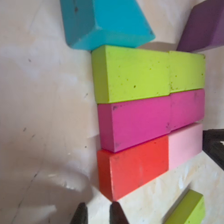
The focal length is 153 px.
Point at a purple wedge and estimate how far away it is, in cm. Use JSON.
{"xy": [204, 25], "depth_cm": 13.1}
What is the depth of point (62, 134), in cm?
8.8
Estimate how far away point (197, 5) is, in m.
0.145
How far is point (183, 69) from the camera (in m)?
0.125
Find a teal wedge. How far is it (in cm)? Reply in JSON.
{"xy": [104, 19], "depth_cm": 6.3}
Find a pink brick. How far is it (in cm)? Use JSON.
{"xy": [184, 145], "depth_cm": 13.7}
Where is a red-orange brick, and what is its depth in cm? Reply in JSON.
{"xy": [132, 166], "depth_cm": 10.2}
